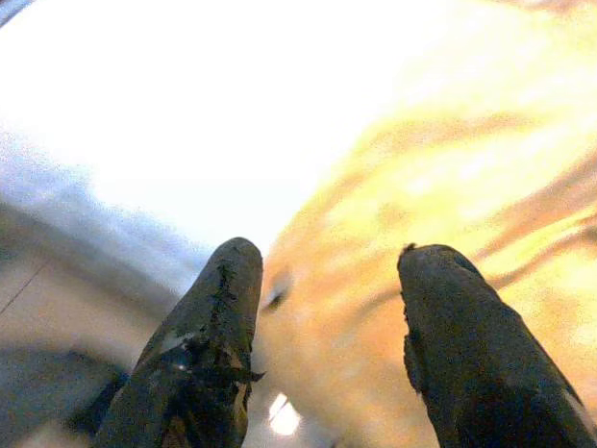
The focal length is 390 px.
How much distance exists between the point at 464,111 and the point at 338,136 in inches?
3.23

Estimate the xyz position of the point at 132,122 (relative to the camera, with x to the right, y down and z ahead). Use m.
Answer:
(-0.132, -0.080, 0.308)

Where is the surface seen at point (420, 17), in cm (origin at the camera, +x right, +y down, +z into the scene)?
(9.5, -16.1, 30.4)

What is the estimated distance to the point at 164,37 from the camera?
0.330m

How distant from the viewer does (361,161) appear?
0.253m

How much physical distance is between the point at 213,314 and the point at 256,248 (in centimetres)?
3.7

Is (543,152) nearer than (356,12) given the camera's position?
Yes

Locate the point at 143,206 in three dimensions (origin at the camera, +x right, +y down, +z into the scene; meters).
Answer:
(-0.119, -0.013, 0.299)

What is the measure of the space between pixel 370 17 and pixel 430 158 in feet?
0.477

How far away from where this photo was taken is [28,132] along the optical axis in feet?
1.108

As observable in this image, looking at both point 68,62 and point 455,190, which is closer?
point 455,190

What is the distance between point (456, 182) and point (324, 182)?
0.080 metres

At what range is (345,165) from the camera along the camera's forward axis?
0.834ft

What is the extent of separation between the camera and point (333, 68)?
29.1cm

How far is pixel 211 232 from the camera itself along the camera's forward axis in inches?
11.03

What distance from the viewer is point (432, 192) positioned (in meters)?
0.235

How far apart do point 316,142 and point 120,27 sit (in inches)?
8.69

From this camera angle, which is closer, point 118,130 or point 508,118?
point 508,118

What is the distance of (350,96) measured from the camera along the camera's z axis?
0.902 ft

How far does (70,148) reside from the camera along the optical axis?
0.324 meters

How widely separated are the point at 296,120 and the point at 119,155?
0.145 meters
